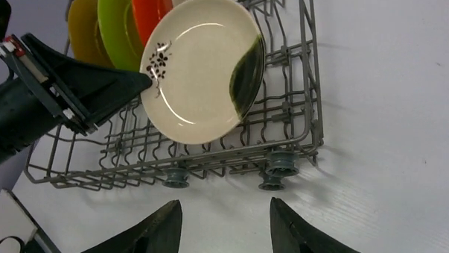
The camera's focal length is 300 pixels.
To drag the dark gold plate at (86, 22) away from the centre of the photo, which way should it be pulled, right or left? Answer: Left.
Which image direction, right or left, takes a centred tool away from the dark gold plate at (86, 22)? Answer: Right.
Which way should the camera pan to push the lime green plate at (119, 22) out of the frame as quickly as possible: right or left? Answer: Right.
